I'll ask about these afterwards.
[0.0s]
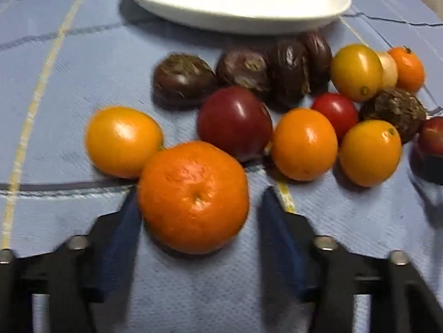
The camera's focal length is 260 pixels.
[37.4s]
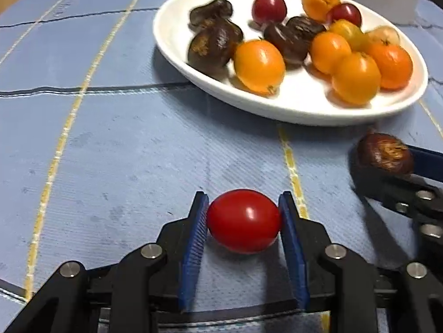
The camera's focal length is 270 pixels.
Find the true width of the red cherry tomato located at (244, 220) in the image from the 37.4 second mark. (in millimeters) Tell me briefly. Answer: roughly 31 millimetres
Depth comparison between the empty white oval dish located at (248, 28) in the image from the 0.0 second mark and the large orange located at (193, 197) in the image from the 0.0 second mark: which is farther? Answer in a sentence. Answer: The empty white oval dish is further away.
